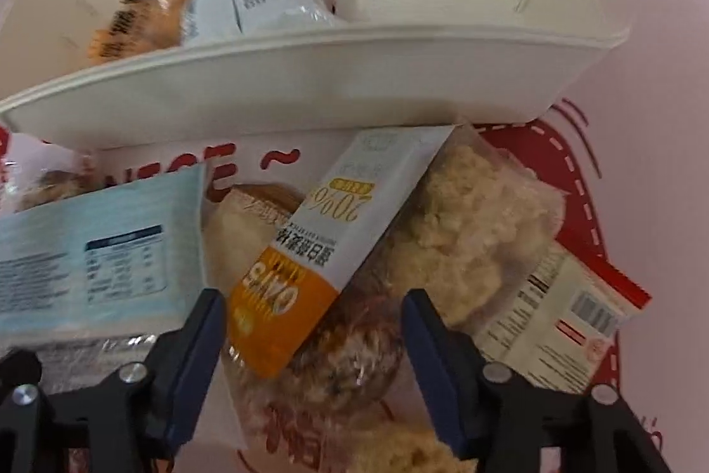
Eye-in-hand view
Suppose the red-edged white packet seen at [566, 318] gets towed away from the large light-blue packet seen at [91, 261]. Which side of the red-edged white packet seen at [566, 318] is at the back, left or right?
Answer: Left
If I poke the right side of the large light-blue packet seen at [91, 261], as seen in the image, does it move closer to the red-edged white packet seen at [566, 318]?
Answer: No
